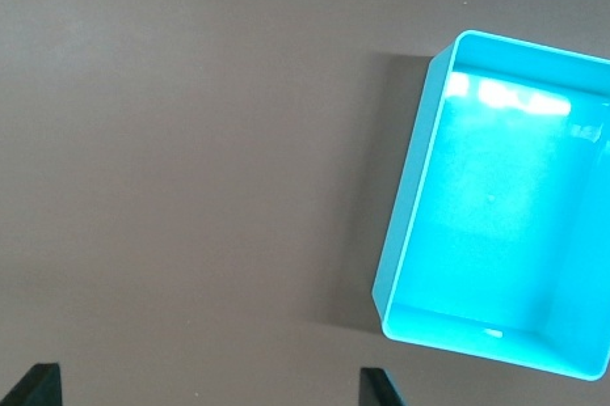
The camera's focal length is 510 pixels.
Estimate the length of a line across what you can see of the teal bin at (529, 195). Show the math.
Actual span ≈ 31.9 cm
Edge pixels: (488, 357), (565, 51)
Span in pixels = √((565 − 488)² + (357 − 51)²) = 316 px
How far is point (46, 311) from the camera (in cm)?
64.2
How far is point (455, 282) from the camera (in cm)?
61.9
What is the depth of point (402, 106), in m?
0.600
